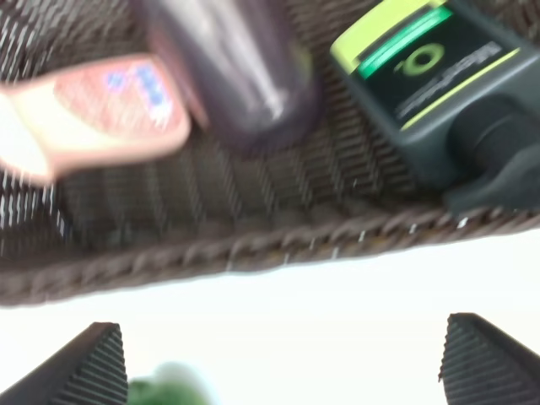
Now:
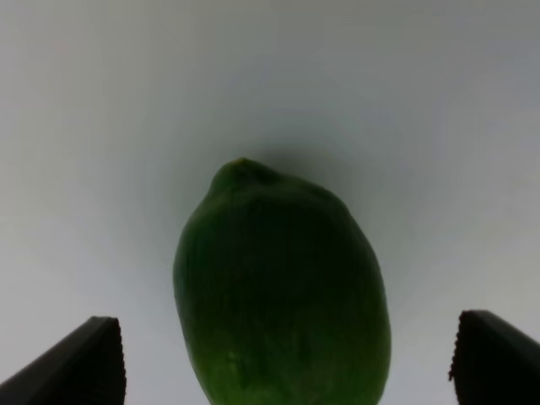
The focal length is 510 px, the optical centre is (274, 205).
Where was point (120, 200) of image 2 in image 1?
out of view
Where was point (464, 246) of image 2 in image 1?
out of view
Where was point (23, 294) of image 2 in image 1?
out of view
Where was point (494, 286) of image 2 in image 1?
out of view
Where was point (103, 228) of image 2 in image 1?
out of view
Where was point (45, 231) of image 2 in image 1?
out of view
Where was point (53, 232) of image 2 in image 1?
out of view
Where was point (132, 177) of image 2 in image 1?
out of view
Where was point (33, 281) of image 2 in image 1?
out of view
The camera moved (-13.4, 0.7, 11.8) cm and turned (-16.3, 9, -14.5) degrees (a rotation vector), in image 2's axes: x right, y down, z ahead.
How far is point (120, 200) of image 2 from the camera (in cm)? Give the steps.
Same point in image 1: out of view, so can't triangulate
Depth by eye ≈ 15.7 cm
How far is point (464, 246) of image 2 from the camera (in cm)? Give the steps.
Same point in image 1: out of view, so can't triangulate
Depth by eye ≈ 16.4 cm
